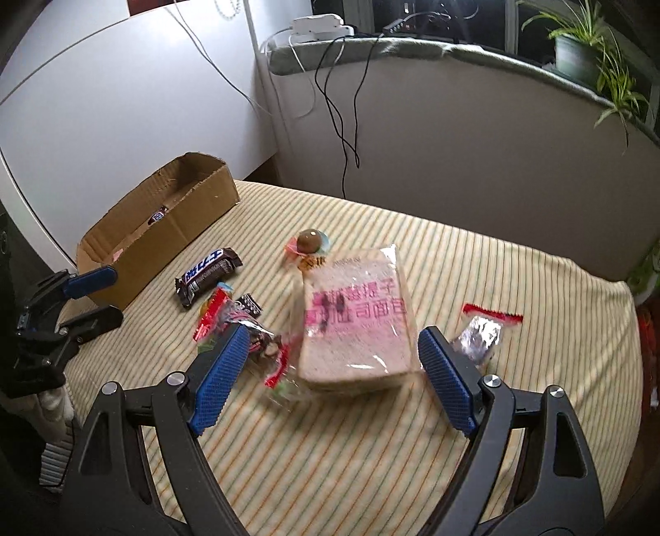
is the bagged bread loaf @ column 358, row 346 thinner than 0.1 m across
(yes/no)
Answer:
yes
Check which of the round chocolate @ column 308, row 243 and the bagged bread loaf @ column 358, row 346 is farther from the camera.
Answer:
the round chocolate
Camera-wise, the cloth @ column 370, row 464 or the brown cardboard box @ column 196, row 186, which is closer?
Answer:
the cloth
